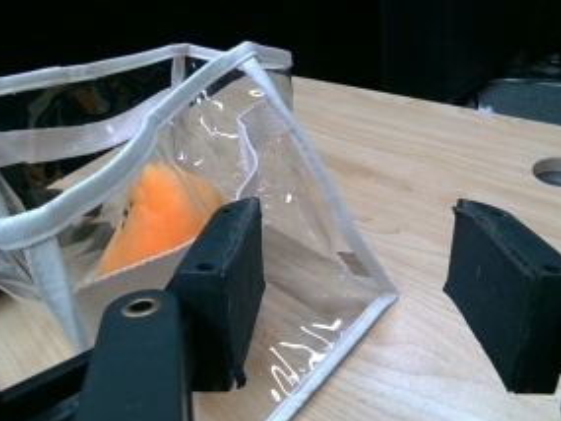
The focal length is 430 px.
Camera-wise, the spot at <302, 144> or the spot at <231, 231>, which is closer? The spot at <231, 231>
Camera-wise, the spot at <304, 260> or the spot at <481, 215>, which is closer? The spot at <481, 215>
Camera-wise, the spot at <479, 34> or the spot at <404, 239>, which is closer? The spot at <404, 239>
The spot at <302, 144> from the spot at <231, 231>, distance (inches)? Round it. 7 inches
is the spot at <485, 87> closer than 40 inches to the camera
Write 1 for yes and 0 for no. 0
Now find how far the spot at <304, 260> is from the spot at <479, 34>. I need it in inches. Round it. 61 inches
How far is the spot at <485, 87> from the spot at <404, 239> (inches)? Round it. 67 inches
